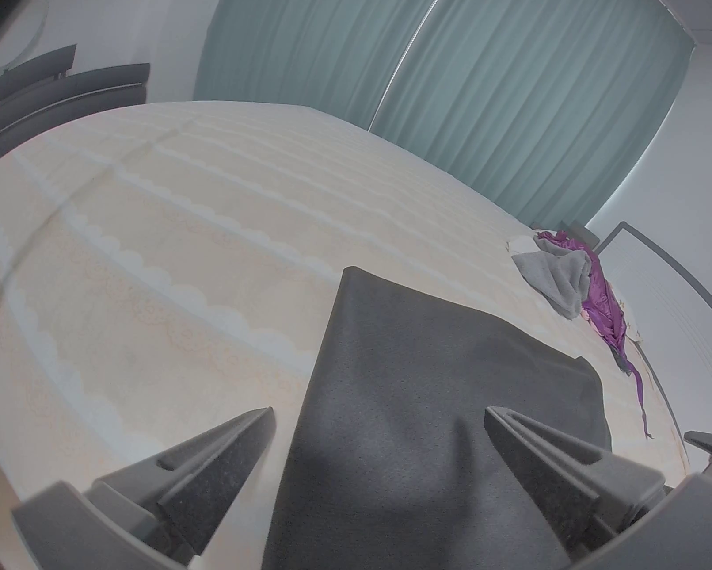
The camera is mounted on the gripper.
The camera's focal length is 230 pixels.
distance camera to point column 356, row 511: 6 cm.
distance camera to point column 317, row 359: 12 cm.
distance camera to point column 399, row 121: 128 cm.
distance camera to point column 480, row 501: 7 cm.
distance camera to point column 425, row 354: 13 cm.
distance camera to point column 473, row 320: 16 cm.
